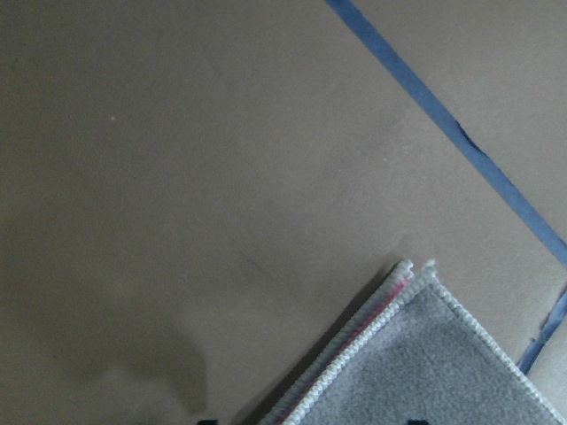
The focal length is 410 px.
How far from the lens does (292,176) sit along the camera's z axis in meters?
0.18

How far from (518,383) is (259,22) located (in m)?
0.22

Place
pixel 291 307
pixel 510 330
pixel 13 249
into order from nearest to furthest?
pixel 13 249 < pixel 291 307 < pixel 510 330

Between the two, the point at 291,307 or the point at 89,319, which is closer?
the point at 89,319

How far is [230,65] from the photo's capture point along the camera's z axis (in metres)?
0.17

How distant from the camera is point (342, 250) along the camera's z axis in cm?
18.7

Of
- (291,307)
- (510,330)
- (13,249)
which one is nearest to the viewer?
(13,249)

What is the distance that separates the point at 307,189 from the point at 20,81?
11.9 centimetres

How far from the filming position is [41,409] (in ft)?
0.49

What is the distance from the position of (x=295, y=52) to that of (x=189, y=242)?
3.74 inches

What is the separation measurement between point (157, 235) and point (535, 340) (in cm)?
19.9

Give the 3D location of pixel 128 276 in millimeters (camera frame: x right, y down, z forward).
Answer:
(-61, 24, 161)

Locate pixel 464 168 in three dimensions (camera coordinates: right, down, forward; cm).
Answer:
(9.1, -2.3, 20.7)

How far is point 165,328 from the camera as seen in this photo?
16.4 centimetres

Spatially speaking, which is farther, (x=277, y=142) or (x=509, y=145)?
(x=509, y=145)

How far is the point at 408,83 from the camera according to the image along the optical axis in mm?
199

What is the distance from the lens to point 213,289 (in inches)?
6.69

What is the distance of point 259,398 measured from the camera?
0.17 metres

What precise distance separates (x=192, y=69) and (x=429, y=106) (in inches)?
4.46

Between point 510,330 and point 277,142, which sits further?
point 510,330

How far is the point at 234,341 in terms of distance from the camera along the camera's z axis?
17.2 centimetres

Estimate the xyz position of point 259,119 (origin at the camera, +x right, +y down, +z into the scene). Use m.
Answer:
(-0.011, -0.041, 0.177)

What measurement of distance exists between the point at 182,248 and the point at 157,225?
0.044 ft
